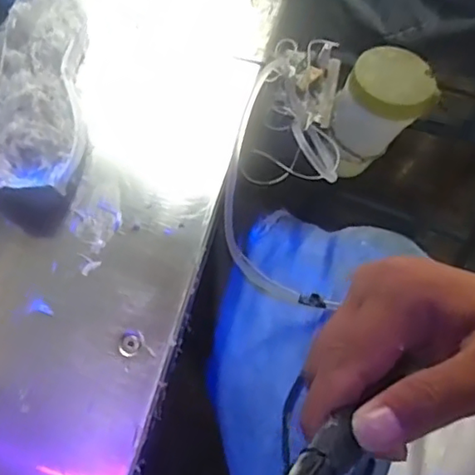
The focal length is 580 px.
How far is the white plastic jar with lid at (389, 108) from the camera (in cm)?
57.4
